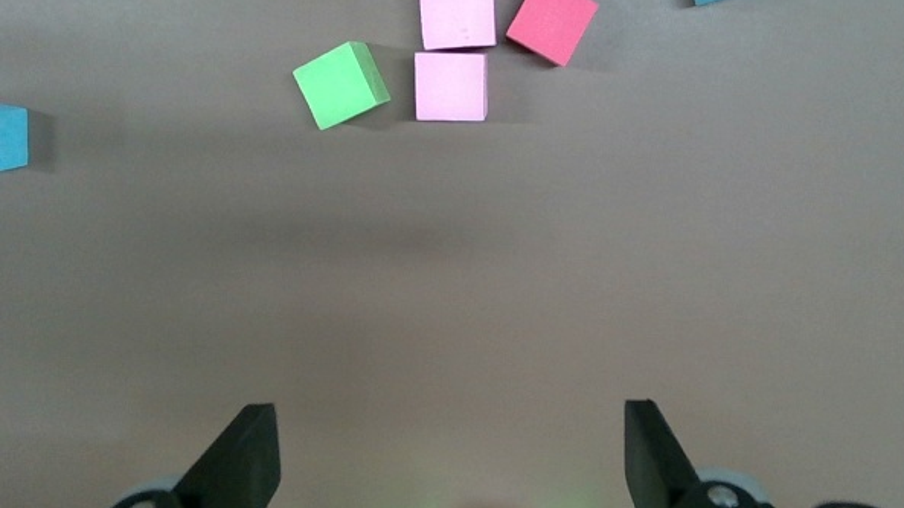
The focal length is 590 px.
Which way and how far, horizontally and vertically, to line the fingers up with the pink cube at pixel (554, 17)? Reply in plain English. Pointing the fingers straight at the pink cube at pixel (554, 17) calls for a shift of 6.9 centimeters to the right and 17.3 centimeters up.
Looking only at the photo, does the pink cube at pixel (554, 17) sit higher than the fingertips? Yes.
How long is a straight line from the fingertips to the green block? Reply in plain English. Straight-line range from the fingertips to the green block: 42.1 centimeters.
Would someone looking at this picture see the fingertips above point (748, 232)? No.
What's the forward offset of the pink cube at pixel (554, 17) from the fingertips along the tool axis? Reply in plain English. In the gripper's forward direction, the gap from the tips to the pink cube at pixel (554, 17) measures 37.0 centimeters.
